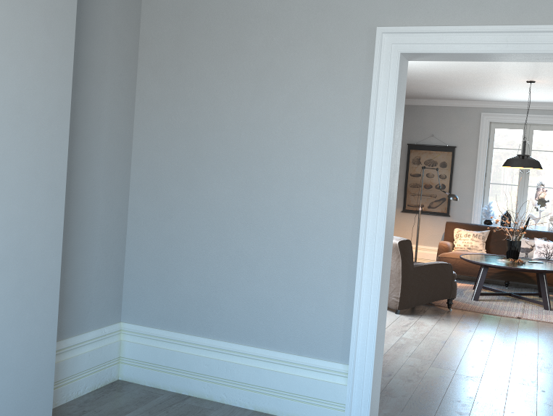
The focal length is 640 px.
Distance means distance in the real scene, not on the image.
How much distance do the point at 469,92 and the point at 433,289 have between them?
368 centimetres

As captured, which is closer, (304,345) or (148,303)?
(304,345)

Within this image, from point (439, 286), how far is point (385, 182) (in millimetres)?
3752

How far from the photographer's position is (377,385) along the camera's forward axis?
363 cm

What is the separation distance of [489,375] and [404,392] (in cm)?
90

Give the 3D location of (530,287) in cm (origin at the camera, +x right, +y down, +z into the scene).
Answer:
(366, 115, 922)

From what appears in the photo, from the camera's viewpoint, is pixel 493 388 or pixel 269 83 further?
pixel 493 388

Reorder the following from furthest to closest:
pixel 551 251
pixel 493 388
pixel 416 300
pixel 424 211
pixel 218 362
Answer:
pixel 424 211
pixel 551 251
pixel 416 300
pixel 493 388
pixel 218 362

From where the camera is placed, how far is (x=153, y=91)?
4.01m

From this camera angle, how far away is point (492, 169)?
33.3 feet

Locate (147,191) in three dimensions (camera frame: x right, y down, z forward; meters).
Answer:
(-0.81, -0.10, 4.04)

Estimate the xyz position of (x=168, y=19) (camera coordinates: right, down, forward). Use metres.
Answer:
(-0.66, -1.15, 3.95)

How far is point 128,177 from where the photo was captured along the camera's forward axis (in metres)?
4.07

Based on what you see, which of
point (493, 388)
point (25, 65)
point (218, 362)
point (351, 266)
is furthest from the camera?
point (493, 388)

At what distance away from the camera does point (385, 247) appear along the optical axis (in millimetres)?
3494

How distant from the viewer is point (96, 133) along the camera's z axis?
374 centimetres

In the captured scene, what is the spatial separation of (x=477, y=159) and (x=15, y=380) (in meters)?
8.56

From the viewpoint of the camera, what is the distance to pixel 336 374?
3.56m

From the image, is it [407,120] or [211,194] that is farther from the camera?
[407,120]

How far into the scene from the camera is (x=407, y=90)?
954 centimetres

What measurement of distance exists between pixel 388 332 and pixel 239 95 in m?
3.04

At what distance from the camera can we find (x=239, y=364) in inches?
149

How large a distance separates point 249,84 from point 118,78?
81 cm
